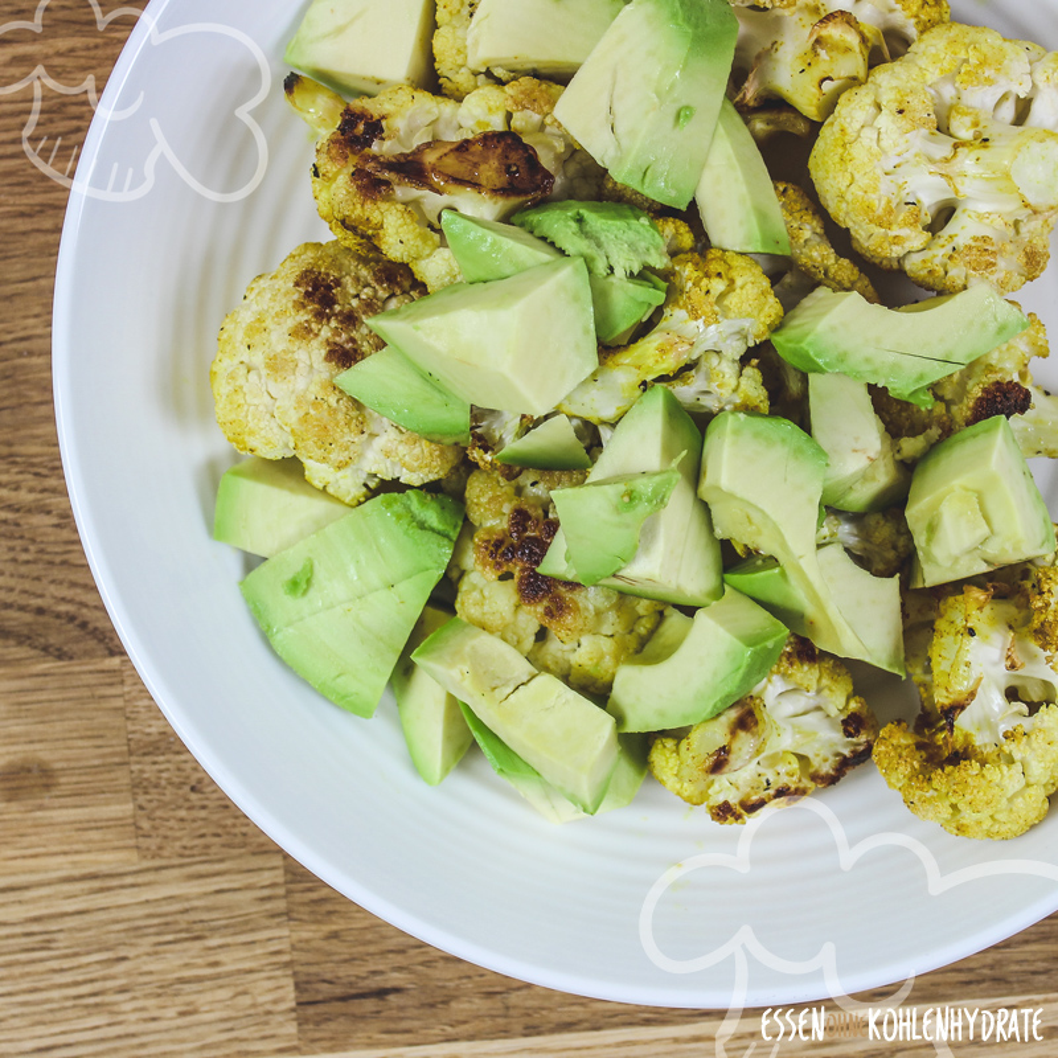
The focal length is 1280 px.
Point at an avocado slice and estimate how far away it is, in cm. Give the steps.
Pixel: (786, 528)
Edges: (717, 417), (892, 671)
Apparent size = √((892 − 717)² + (671 − 417)²) = 308 px
Actual size ≈ 5.5 cm
Depth = focal length × actual size / apparent size = 1280 × 5.5 / 308 = 22.9 cm
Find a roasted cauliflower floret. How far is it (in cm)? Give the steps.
Pixel: (437, 164)
Edges: (312, 172), (587, 156)
Apparent size = √((587 − 312)² + (172 − 156)²) = 275 px
Actual size ≈ 5.1 cm
Depth = focal length × actual size / apparent size = 1280 × 5.1 / 275 = 23.7 cm
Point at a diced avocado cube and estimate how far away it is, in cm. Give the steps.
Pixel: (895, 336)
Edges: (774, 344), (1028, 323)
Apparent size = √((1028 − 774)² + (344 − 323)²) = 255 px
Actual size ≈ 4.6 cm
Depth = focal length × actual size / apparent size = 1280 × 4.6 / 255 = 23.1 cm
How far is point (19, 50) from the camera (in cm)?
28.6
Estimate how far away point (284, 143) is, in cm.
26.2
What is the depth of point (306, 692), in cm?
26.1
